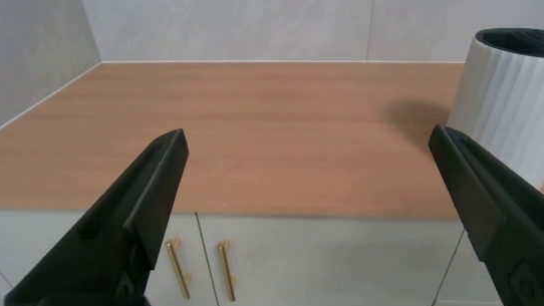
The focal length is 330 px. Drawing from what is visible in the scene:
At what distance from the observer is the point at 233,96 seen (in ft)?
2.460

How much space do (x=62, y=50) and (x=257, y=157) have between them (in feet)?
2.059

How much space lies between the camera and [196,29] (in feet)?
2.992

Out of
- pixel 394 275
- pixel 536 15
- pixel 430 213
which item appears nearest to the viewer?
pixel 430 213

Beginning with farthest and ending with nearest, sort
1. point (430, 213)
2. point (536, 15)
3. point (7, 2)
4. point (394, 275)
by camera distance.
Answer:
1. point (536, 15)
2. point (7, 2)
3. point (394, 275)
4. point (430, 213)

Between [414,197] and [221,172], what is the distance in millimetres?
287

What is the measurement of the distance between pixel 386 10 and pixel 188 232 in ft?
2.453

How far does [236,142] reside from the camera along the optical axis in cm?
58.7

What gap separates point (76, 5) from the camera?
87.0cm

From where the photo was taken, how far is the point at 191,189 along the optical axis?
484 mm

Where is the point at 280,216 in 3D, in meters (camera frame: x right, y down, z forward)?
(0.011, 0.087, 0.450)

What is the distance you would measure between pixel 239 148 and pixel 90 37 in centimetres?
65.0

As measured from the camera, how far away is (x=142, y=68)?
36.63 inches

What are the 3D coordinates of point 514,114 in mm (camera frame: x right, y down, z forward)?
(294, -46, 384)

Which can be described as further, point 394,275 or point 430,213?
point 394,275

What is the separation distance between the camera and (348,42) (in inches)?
35.75

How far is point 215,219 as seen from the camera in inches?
18.19

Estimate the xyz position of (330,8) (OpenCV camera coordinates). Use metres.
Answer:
(0.154, -0.381, 0.860)

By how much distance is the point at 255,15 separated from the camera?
0.881 metres

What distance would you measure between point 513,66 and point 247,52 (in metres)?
0.699

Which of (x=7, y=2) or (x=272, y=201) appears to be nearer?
(x=272, y=201)

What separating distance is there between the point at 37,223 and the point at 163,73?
0.512m

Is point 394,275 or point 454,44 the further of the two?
point 454,44
